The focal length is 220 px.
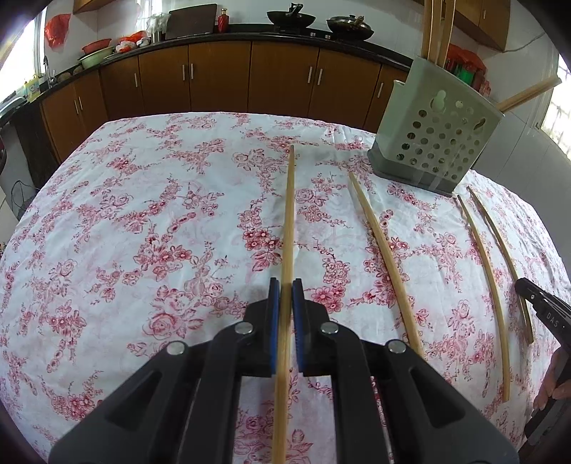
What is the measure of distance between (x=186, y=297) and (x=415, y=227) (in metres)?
0.186

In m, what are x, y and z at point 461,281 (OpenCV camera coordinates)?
(0.151, 0.042, 0.138)

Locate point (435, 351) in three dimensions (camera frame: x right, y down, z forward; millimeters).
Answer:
(99, 77, 101)

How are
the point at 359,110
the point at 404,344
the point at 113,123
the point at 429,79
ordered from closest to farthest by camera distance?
1. the point at 404,344
2. the point at 429,79
3. the point at 113,123
4. the point at 359,110

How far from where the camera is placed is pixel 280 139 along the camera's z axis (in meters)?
0.229

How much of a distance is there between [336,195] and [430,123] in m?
0.120

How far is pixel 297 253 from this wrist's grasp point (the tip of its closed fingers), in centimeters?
2.5

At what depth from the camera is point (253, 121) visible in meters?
0.253

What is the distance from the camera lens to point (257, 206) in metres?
0.160

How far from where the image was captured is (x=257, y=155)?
0.203 metres

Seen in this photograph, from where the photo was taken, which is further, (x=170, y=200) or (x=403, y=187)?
(x=403, y=187)

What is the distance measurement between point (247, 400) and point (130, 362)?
0.065m

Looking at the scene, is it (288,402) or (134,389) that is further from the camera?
(288,402)

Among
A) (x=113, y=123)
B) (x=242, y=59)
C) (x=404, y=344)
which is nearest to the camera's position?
(x=404, y=344)

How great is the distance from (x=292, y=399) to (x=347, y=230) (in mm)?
118

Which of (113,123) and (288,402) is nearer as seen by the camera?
(288,402)

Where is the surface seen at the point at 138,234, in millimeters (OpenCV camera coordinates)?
(-102, 1, 129)

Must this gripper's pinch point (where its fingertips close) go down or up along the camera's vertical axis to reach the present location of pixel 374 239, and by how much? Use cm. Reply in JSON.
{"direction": "up", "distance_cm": 3.0}

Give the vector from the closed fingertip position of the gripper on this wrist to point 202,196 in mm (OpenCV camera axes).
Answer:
(-62, -62, 29)

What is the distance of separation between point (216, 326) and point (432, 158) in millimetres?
243

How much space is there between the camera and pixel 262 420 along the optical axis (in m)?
0.075

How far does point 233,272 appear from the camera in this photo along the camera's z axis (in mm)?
124

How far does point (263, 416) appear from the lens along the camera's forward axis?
0.077 meters

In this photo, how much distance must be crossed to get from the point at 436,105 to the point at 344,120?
1178 millimetres

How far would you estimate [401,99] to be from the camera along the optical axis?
0.506ft

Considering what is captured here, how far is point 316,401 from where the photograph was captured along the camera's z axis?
8.4cm

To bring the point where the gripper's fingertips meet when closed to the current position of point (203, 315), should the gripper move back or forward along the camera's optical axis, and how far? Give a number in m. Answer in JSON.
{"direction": "back", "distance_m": 0.025}
